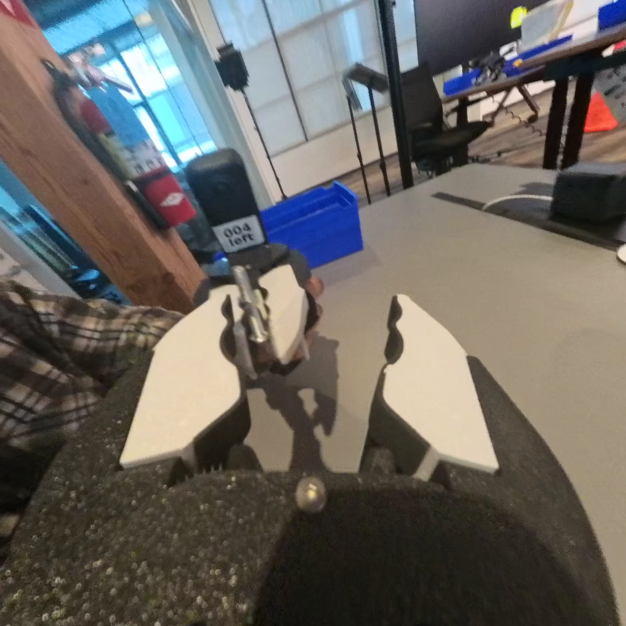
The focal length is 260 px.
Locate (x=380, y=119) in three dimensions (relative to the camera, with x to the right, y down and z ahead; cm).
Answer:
(114.4, -330.9, 448.4)

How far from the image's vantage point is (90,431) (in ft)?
0.206

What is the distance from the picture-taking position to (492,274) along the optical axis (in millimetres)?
339

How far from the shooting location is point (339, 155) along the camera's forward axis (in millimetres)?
4632

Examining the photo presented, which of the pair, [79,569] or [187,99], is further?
[187,99]

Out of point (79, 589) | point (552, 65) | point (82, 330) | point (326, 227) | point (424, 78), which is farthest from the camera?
point (424, 78)

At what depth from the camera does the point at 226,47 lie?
8.462 feet

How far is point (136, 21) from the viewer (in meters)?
3.176

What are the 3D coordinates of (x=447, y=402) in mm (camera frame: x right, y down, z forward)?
(37, 25, 72)

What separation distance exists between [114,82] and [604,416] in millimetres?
1004

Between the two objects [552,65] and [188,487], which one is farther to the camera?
[552,65]

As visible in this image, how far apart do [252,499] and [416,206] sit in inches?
26.44

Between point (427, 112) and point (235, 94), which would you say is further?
point (235, 94)

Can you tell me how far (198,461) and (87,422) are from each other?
29 mm

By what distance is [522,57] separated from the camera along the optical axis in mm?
1788

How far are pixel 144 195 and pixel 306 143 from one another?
460.2cm

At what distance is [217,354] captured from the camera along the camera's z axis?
0.283ft

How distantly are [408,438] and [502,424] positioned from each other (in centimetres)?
2.5

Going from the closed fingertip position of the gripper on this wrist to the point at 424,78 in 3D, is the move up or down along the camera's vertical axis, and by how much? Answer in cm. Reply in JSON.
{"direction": "up", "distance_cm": 194.3}

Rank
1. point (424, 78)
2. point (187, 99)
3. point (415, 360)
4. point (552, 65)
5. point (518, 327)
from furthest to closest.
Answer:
point (187, 99)
point (424, 78)
point (552, 65)
point (518, 327)
point (415, 360)

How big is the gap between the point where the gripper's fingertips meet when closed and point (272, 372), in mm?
155

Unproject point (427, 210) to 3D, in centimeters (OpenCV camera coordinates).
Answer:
(24.7, -22.0, 56.4)

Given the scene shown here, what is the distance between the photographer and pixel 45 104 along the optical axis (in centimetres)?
52.9

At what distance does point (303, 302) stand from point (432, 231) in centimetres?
41.1

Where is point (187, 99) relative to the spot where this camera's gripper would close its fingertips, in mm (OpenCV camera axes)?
(-1767, -3011, 3569)

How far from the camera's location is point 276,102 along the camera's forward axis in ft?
13.689

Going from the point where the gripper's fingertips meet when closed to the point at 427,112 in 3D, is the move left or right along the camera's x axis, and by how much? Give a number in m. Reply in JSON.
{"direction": "right", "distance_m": 0.972}
